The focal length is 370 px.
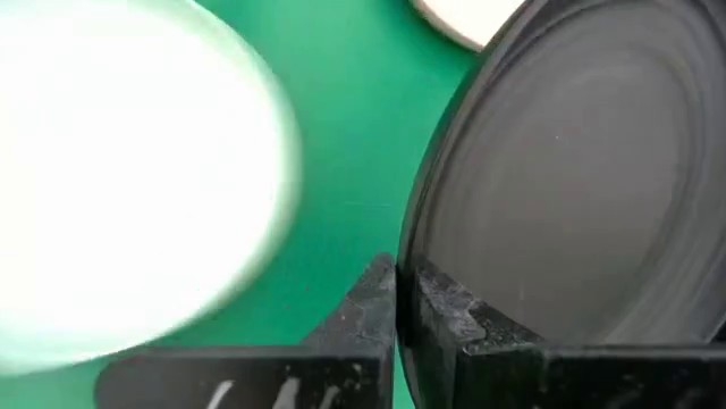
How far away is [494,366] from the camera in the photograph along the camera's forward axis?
4.6 centimetres

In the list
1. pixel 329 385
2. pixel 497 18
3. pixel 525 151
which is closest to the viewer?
pixel 329 385

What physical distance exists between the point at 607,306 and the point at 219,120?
0.22 m

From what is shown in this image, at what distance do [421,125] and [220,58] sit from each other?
0.516 feet

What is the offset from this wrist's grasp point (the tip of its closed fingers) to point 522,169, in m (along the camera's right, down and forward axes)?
(0.043, -0.032, 0.014)

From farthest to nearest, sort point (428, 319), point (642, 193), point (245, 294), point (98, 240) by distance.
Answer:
point (245, 294), point (98, 240), point (642, 193), point (428, 319)

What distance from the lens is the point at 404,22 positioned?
0.32m

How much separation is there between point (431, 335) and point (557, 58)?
9.6 cm

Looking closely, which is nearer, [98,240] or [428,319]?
[428,319]

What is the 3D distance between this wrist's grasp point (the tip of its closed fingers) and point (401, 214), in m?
0.17

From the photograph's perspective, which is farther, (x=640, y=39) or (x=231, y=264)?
(x=231, y=264)

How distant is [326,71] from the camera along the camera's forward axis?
0.27 meters

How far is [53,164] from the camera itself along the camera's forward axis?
0.588ft

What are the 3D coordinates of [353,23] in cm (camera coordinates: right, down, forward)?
(-1.0, -14.7, 29.1)

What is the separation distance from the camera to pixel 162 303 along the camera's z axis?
0.19 metres

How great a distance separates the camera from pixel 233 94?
22.7cm

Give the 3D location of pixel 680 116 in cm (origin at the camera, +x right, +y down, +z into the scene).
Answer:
(12.3, -3.6, 14.3)

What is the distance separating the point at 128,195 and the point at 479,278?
0.18 metres

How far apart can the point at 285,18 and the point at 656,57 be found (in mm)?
225

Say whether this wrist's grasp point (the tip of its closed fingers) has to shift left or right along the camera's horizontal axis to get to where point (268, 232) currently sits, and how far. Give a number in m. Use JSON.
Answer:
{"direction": "left", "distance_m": 0.069}

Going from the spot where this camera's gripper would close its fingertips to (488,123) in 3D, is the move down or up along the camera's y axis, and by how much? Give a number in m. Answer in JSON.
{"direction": "up", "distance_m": 0.045}

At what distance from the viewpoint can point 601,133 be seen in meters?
0.13

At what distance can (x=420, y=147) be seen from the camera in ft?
0.97

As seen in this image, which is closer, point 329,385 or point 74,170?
point 329,385

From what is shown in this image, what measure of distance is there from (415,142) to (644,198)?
6.77 inches

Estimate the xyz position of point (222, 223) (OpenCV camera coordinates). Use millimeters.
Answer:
(-81, 8, 208)

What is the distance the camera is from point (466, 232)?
0.12 m
